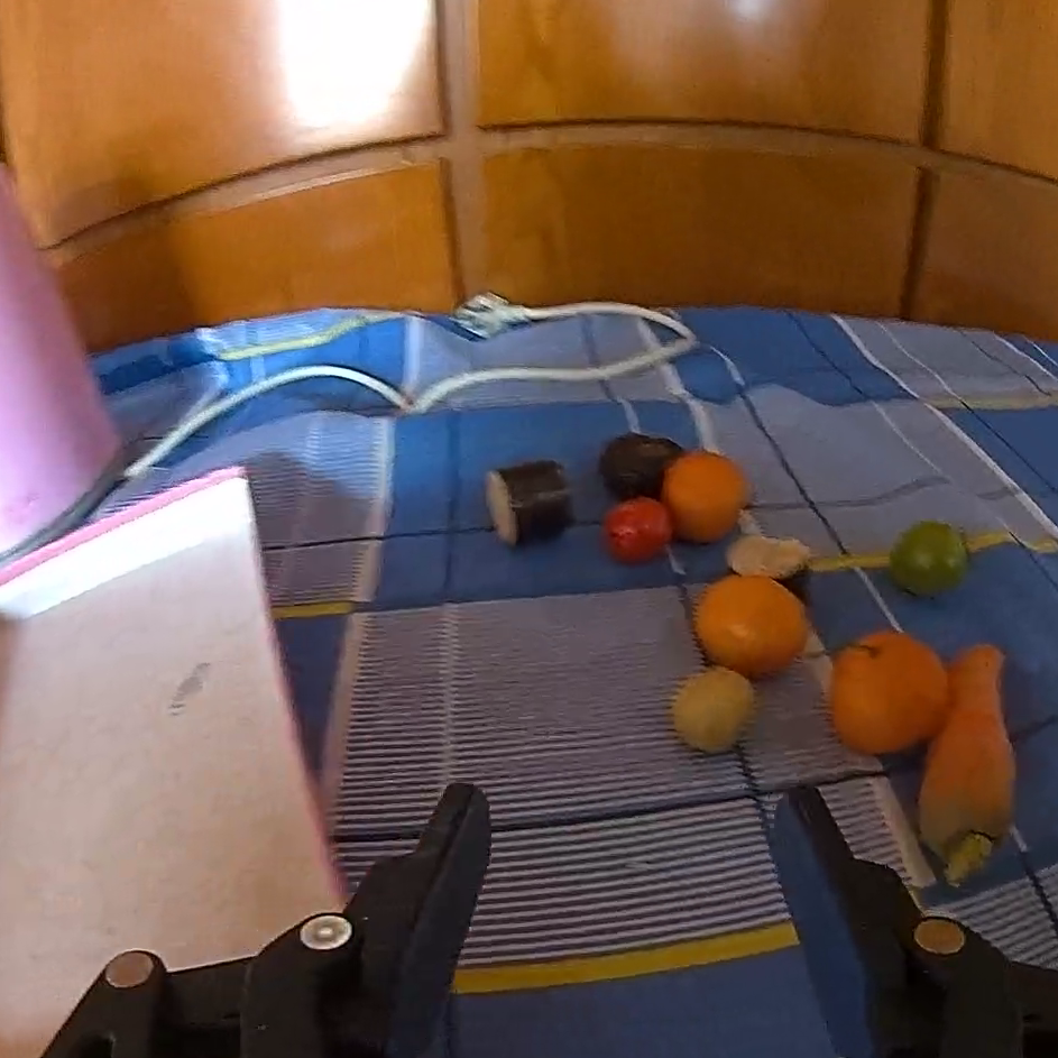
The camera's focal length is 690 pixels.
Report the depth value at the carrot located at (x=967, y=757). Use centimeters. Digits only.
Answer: 18.1
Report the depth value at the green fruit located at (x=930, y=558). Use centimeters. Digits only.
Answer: 25.8
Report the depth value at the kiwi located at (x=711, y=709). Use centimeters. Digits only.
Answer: 20.5
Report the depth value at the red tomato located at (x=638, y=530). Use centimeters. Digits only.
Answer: 27.4
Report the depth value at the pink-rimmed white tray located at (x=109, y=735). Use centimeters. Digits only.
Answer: 20.2
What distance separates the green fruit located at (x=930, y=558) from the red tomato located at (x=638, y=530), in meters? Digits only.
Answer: 0.119
